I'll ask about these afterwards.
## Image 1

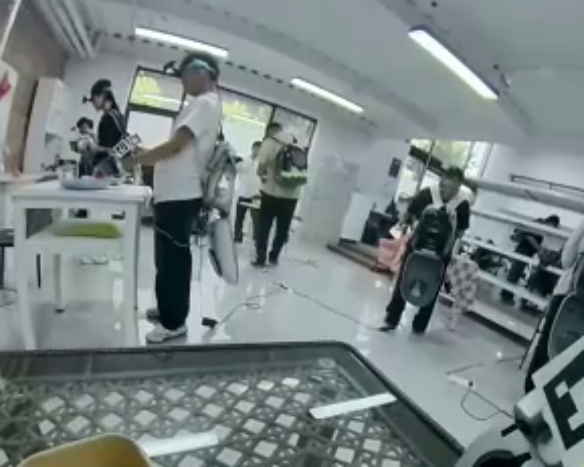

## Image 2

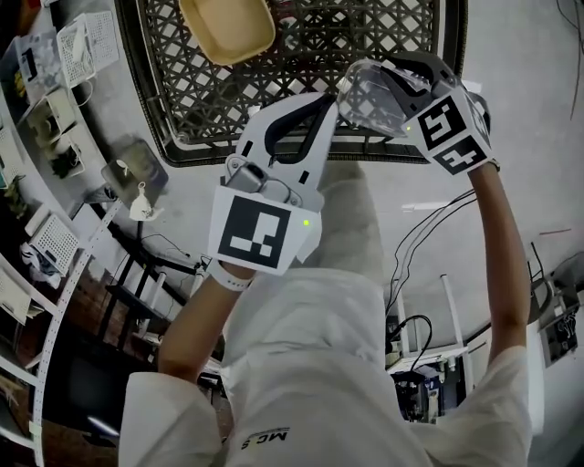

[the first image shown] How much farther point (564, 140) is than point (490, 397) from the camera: 5.2 feet.
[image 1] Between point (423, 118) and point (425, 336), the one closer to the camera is point (425, 336).
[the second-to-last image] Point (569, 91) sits 7.7 feet from the camera.
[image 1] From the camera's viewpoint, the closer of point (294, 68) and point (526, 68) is point (526, 68).
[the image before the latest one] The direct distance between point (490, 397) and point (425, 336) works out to 3.1 feet.
